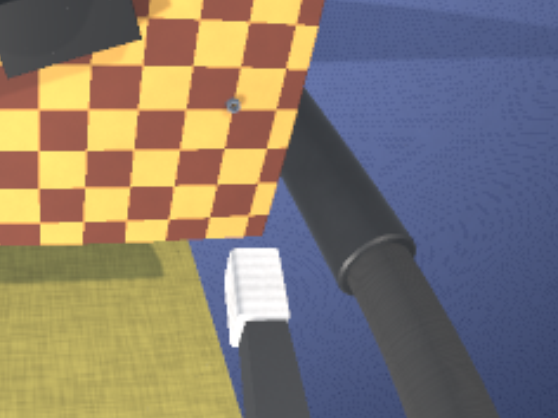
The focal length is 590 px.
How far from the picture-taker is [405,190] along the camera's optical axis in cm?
178.9

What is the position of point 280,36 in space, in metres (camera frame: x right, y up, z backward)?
(0.003, 0.122, -0.409)

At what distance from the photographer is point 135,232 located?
486 mm

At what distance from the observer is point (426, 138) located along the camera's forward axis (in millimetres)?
1673

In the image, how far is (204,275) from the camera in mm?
1736

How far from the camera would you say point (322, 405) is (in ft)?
8.541

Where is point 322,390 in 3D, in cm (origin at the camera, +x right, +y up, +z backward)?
(21.1, -78.9, -250.2)

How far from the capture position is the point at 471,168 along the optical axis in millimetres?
1841

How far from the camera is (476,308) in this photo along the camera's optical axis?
2.486 m

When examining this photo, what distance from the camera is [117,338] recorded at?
0.671m

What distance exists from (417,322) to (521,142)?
1.545m
